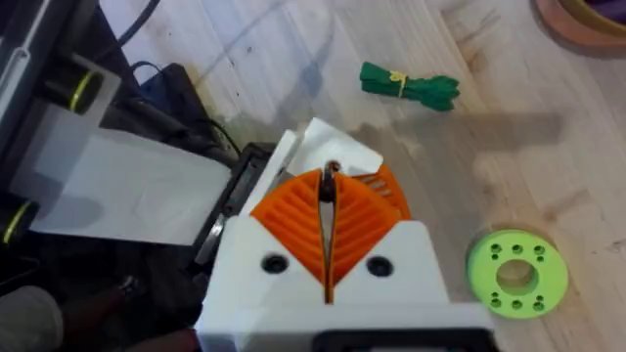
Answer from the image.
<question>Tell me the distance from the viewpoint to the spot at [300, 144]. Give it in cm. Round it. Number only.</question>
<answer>22</answer>
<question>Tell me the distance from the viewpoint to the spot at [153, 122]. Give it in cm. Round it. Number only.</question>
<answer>25</answer>
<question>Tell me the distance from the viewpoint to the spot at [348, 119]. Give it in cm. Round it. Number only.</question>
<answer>38</answer>
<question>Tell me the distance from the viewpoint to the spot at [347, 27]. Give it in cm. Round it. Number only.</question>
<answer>37</answer>
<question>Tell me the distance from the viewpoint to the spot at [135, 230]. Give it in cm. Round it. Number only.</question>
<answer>19</answer>
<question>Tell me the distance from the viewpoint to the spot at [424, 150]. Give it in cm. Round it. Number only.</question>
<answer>36</answer>
